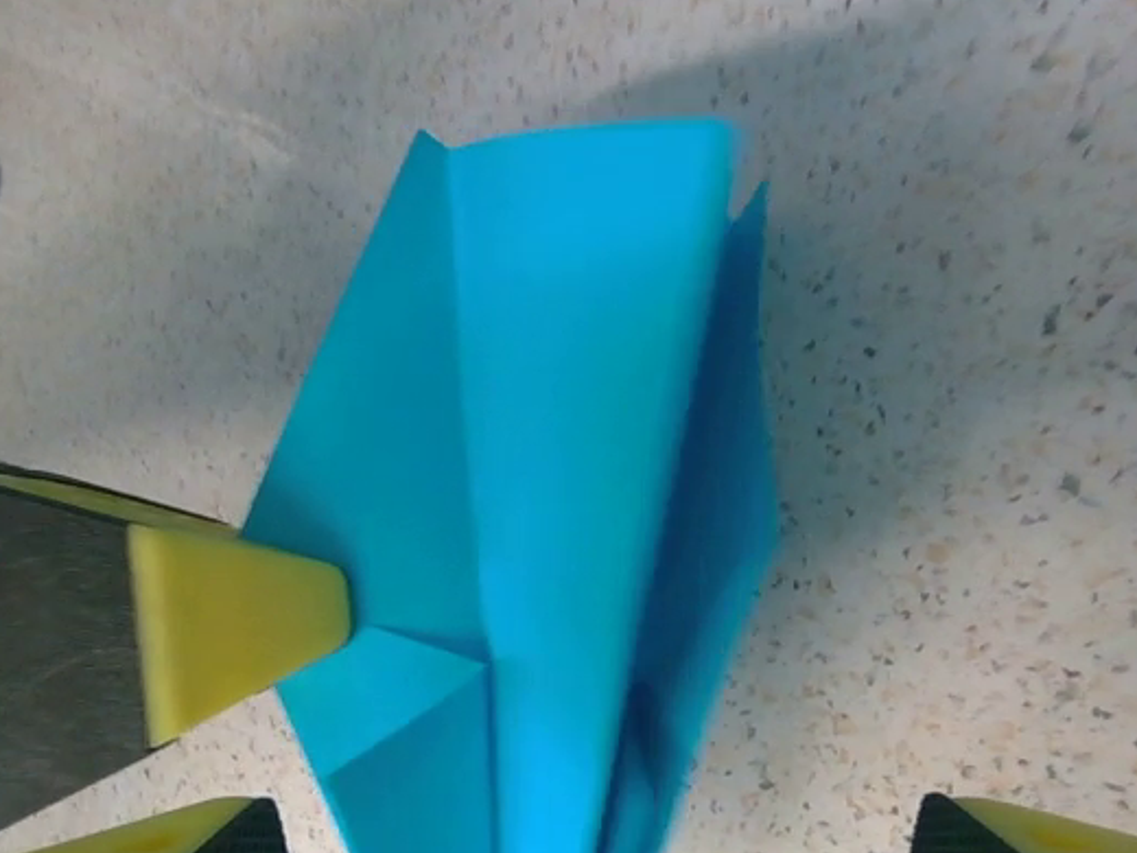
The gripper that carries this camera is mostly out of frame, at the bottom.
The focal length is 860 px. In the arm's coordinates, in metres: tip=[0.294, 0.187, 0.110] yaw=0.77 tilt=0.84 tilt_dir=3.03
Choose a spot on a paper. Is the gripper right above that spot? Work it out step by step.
Paper: pixel (523, 449)
Going straight down, the gripper lands at: (890, 750)
Offset right in the picture ≈ -0.038 m
Offset up in the picture ≈ 0.056 m
Picture right, in the arm's axes = (cos(yaw), sin(yaw)) = (cos(0.77), sin(0.77)) = (0.718, 0.696)
Picture up, in the arm's axes = (-sin(yaw), cos(yaw)) = (-0.696, 0.718)
Move = offset right · picture right + offset up · picture up = -0.038 · (0.718, 0.696) + 0.056 · (-0.696, 0.718) = (-0.066, 0.014) m
Target = tip + move = (0.294, 0.187) + (-0.066, 0.014) = (0.228, 0.201) m
Distance to move = √((-0.066)² + 0.014²) = 0.067 m
Lined up (within 0.02 m)? 0.067 ≥ 0.02, so no
